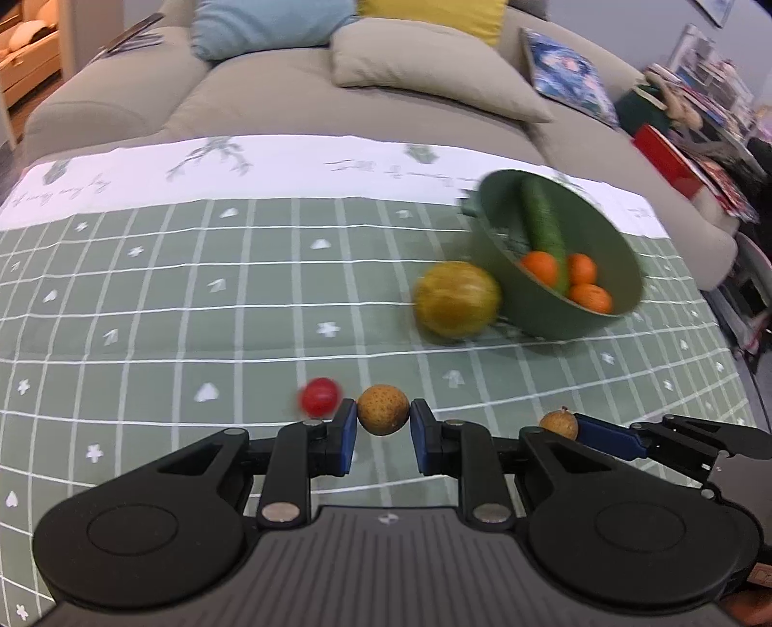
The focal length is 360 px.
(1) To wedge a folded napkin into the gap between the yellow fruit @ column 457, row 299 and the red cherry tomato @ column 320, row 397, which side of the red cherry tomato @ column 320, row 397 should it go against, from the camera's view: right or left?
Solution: right
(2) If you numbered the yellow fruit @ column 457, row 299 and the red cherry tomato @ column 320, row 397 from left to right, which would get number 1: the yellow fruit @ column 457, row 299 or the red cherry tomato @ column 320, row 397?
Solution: the red cherry tomato
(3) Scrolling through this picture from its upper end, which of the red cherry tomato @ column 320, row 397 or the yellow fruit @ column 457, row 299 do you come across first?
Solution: the yellow fruit
